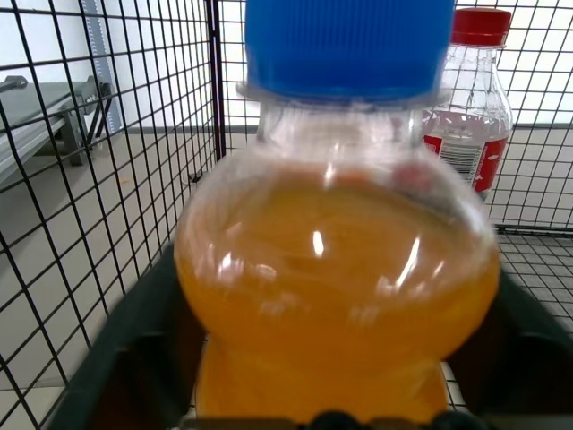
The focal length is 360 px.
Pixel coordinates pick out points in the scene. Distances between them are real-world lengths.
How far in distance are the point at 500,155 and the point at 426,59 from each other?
173 millimetres

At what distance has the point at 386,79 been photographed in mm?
63

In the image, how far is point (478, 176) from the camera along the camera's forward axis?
210mm

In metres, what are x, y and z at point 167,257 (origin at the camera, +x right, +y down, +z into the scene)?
(-0.027, 0.009, 0.080)

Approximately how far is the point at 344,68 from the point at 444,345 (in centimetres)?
5.8

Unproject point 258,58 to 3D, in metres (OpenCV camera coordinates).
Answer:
(-0.005, -0.030, 0.066)

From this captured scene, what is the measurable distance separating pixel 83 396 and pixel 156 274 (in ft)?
0.084

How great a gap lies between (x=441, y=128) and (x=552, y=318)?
0.161 meters

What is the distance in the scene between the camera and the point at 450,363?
0.268 feet

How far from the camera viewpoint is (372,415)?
7.8cm

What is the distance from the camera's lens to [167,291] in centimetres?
7.2

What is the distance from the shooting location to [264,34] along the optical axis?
64 mm

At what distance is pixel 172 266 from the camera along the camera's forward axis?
0.253 ft

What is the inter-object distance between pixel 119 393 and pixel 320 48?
71 millimetres

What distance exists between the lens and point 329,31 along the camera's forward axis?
60 mm

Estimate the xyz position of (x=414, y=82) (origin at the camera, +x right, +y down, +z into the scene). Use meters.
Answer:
(0.023, -0.024, 0.064)

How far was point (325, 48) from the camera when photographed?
0.062 metres
